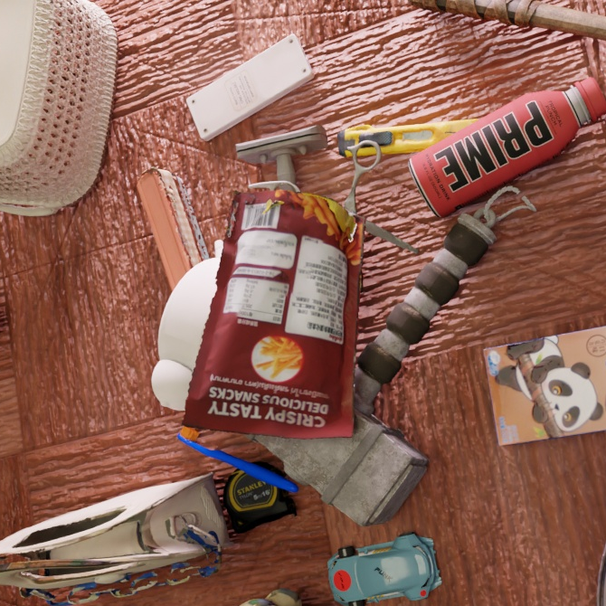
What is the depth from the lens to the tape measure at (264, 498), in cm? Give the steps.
Opposite edges: (230, 525), (294, 502)
True span across the view ≈ 6.5 cm
Span in the image = sqrt((294 - 230)^2 + (525 - 502)^2) = 68 px
Focal length ≈ 830 px
Distance = focal length * true span / span in the image = 830 * 6.5 / 68 = 79.3 cm
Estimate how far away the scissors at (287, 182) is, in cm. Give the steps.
Opposite edges: (249, 184), (418, 250)
True span across the view ≈ 17.2 cm
Span in the image = sqrt((418 - 249)^2 + (250 - 184)^2) = 181 px
Distance = focal length * true span / span in the image = 830 * 17.2 / 181 = 78.9 cm
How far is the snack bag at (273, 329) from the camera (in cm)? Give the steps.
Opposite edges: (273, 190), (273, 436)
True span across the view ≈ 20.7 cm
Span in the image = 436 - 190 = 246 px
Distance = focal length * true span / span in the image = 830 * 20.7 / 246 = 69.8 cm
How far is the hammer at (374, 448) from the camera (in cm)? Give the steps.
Opposite edges: (535, 206), (286, 472)
True span across the view ≈ 32.9 cm
Span in the image = sqrt((535 - 286)^2 + (472 - 206)^2) = 364 px
Distance = focal length * true span / span in the image = 830 * 32.9 / 364 = 75.0 cm
